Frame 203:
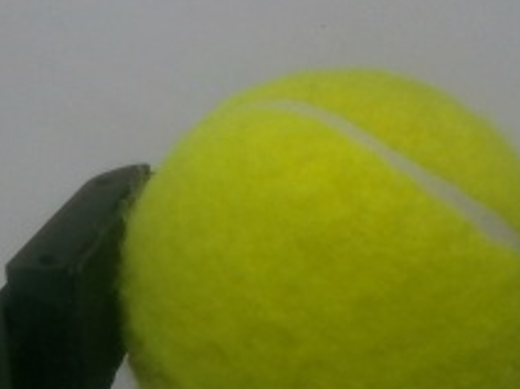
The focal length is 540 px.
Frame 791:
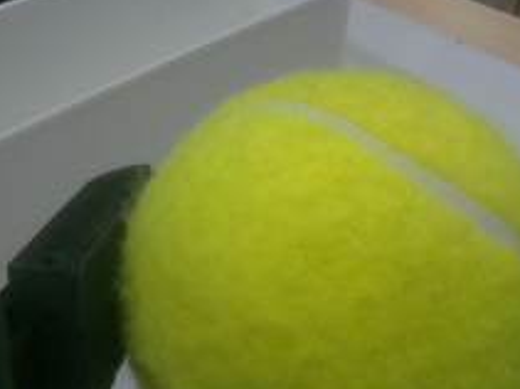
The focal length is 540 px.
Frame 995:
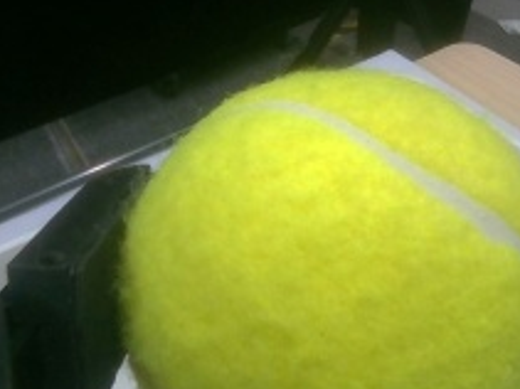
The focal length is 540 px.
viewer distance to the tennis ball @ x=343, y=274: 6.4 centimetres
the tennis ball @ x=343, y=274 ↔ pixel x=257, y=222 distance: 1.2 centimetres
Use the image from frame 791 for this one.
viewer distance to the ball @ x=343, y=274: 6.0 centimetres
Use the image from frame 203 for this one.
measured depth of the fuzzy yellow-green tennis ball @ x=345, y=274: 6.4 centimetres
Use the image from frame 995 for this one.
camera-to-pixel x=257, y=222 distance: 6.6 centimetres
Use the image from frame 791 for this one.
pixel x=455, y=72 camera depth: 34.3 centimetres
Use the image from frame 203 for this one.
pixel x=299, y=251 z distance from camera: 6.4 centimetres
